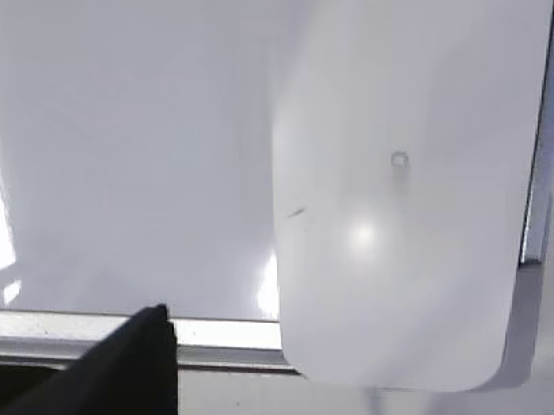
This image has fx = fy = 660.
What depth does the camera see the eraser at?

About 6 in

